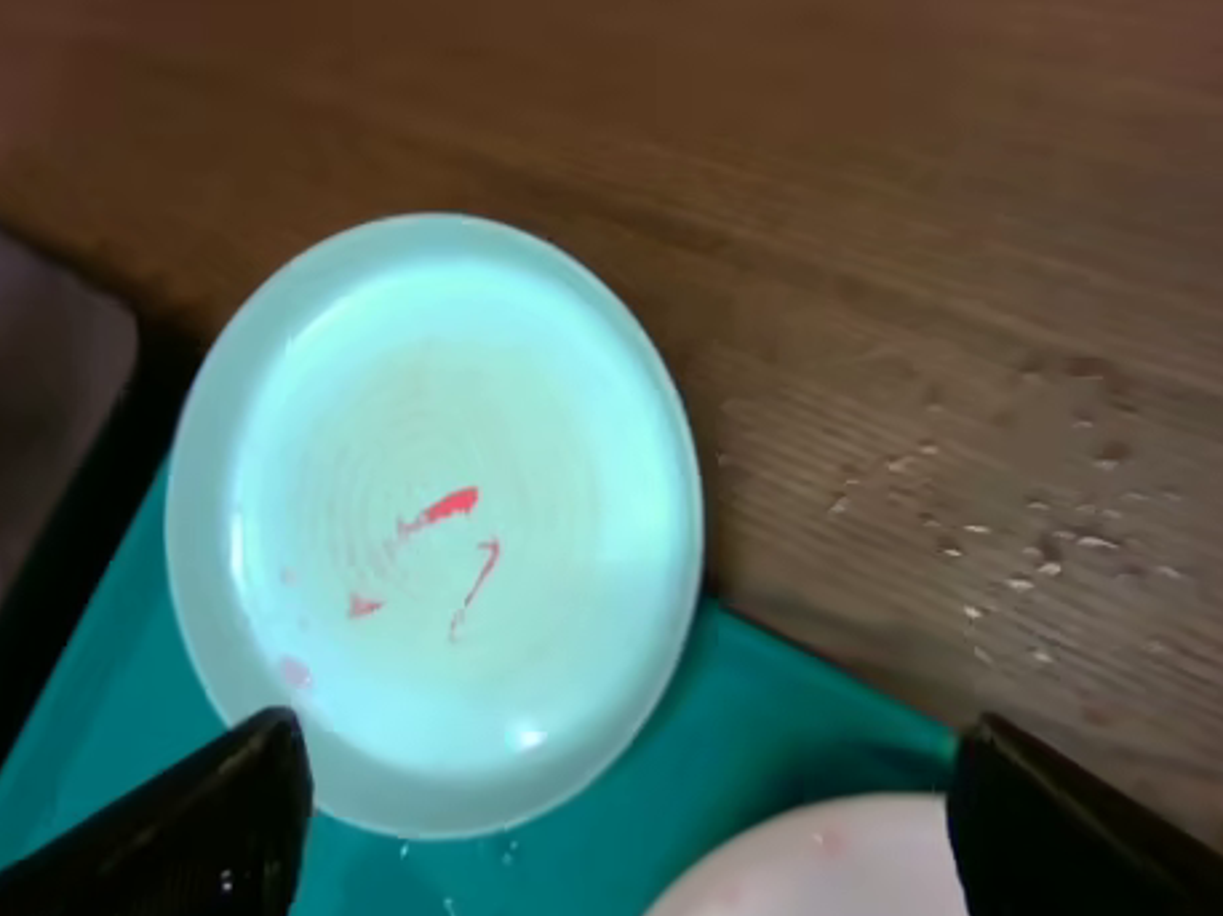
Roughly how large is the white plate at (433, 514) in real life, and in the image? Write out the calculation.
Actual size ≈ 19.3 cm
Edge pixels: (433, 214), (433, 837)
Size in pixels = 837 − 214 = 623 px
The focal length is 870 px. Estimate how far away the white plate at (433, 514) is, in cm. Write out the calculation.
Distance = focal length × actual size ÷ size in pixels = 870 × 19.3 ÷ 623 = 27.0 cm
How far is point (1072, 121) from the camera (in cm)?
26.6
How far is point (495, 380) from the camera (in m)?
0.277
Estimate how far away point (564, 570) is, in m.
0.261
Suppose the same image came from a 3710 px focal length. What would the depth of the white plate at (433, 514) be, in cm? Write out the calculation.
Distance = focal length × actual size ÷ size in pixels = 3710 × 19.3 ÷ 623 = 114.9 cm
